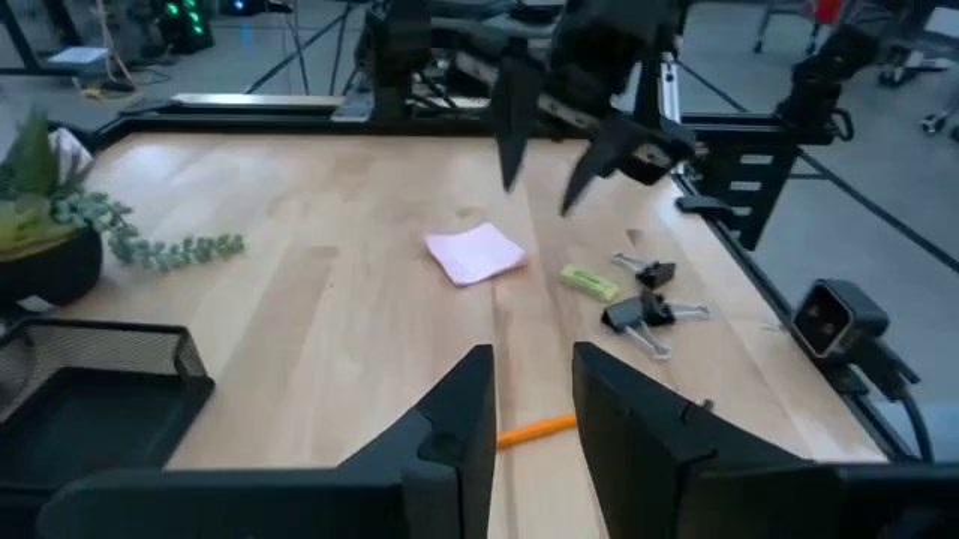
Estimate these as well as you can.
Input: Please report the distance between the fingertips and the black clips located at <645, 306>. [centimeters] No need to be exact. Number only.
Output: 29
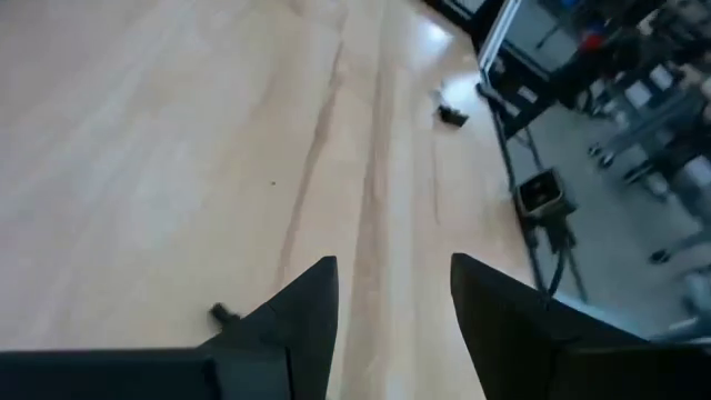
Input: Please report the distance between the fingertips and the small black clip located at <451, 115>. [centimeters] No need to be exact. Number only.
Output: 33
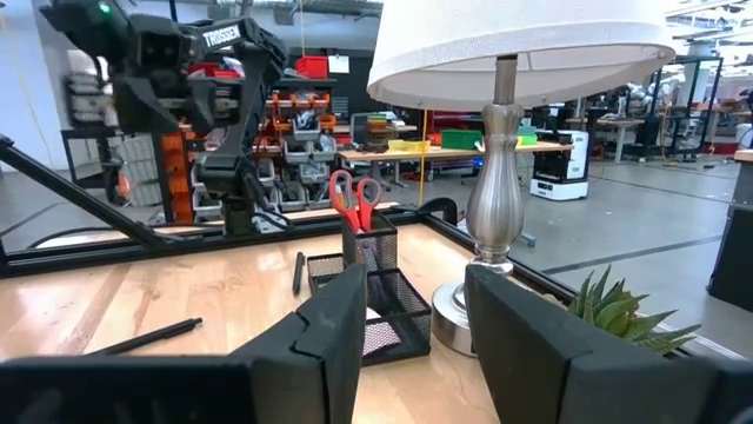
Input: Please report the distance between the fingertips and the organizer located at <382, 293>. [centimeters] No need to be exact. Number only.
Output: 37
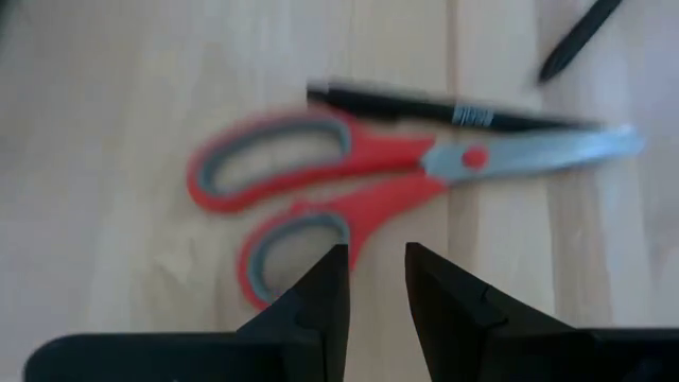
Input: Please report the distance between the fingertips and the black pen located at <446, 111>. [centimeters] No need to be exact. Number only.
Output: 8
